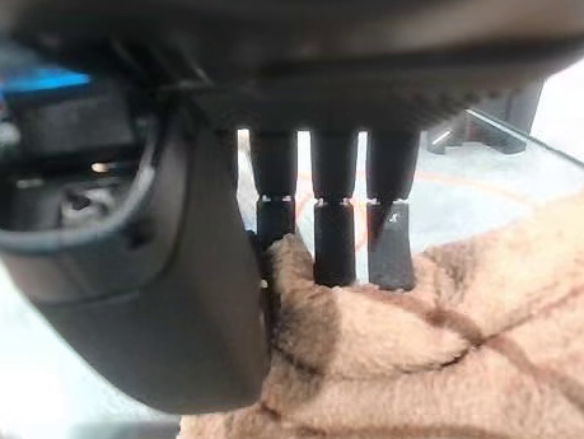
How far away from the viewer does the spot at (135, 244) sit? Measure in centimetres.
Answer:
5.7 cm
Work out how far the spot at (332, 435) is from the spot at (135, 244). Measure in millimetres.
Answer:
73 mm
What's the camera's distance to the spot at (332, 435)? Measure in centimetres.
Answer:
9.7 cm
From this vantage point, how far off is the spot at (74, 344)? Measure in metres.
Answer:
0.070 m
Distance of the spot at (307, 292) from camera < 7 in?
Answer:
yes
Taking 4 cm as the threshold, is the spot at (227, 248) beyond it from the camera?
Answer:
yes
